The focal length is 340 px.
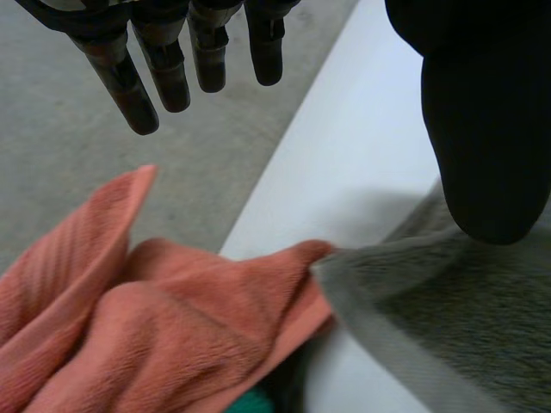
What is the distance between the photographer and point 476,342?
14.7 centimetres

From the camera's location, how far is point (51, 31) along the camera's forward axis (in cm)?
46.9

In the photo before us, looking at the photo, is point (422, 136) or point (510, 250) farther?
point (422, 136)

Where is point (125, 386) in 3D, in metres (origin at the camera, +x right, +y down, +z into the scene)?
(-0.070, 0.082, 0.155)

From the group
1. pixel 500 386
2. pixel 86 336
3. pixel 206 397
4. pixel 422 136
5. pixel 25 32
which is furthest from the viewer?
pixel 25 32

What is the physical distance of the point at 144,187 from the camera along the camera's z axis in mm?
244

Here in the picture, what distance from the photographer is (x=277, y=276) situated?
21.5cm

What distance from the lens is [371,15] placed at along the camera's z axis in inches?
20.23

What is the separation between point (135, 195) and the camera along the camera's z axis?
0.24m

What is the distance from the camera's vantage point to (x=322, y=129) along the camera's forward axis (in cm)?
44.9

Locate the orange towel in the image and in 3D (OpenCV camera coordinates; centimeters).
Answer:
(145, 327), at (-6.7, 6.1, 17.3)

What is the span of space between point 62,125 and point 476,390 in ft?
1.84

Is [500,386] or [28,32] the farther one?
[28,32]

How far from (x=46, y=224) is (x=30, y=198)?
4.2 cm

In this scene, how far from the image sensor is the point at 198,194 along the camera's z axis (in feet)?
1.86

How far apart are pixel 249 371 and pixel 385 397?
0.244 ft

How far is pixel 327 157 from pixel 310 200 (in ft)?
0.19

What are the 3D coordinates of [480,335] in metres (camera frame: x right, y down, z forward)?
(0.090, 0.055, 0.147)
